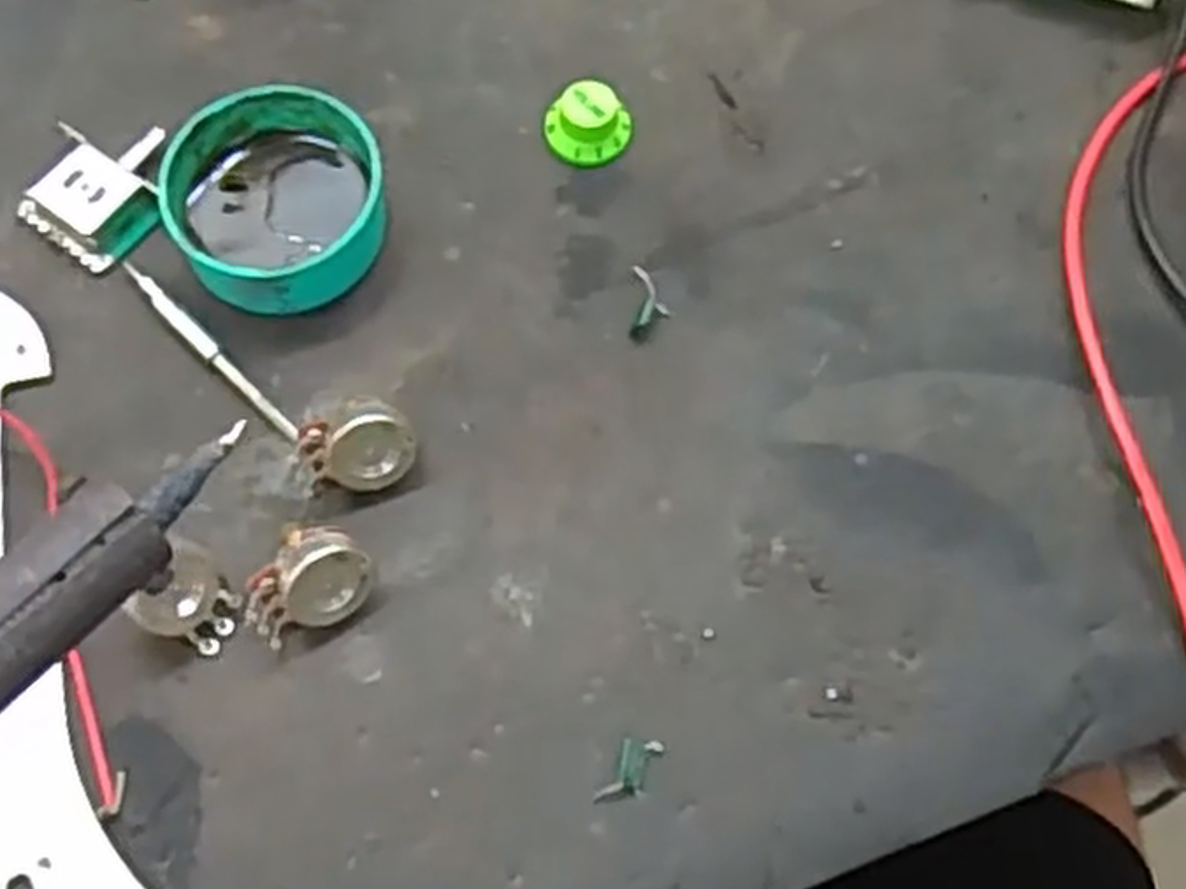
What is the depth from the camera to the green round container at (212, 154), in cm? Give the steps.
Edge pixels: (272, 85), (272, 316)
True size across the view ≈ 6.6 cm
Apparent size = 316 − 85 = 231 px
Focal length ≈ 1300 px
Distance from the camera = focal length × true size / apparent size = 1300 × 6.6 / 231 = 37.1 cm
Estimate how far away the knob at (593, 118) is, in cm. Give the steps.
Edge pixels: (542, 124), (633, 124)
True size across the view ≈ 2.7 cm
Apparent size = 633 − 542 = 91 px
Distance from the camera = focal length × true size / apparent size = 1300 × 2.7 / 91 = 38.6 cm
